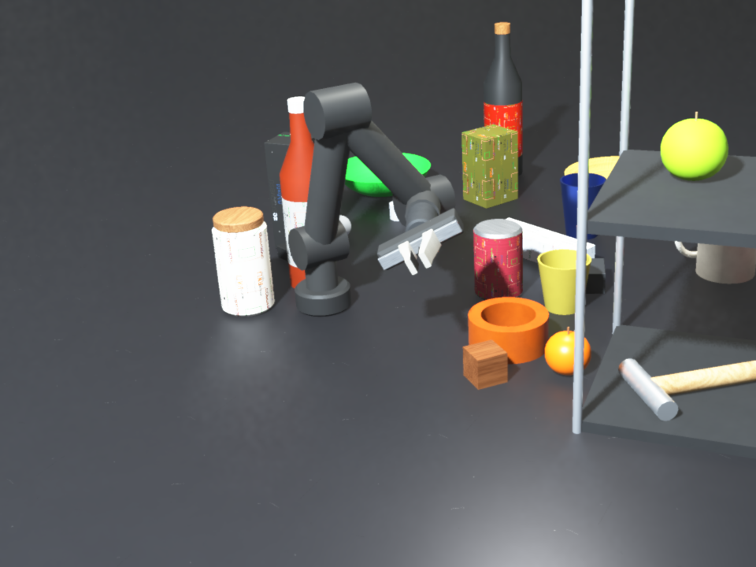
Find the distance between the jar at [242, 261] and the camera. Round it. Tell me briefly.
The jar at [242, 261] sits about 1.6 m away.
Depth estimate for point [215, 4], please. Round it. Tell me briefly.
It's about 4.3 m away.
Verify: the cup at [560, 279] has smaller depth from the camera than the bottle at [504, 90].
yes
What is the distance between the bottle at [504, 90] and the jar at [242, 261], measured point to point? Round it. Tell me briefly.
Somewhere around 0.7 m.
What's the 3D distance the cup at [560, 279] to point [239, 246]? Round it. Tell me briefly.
Estimated: 0.5 m.
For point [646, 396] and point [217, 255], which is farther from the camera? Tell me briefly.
Point [217, 255] is more distant.
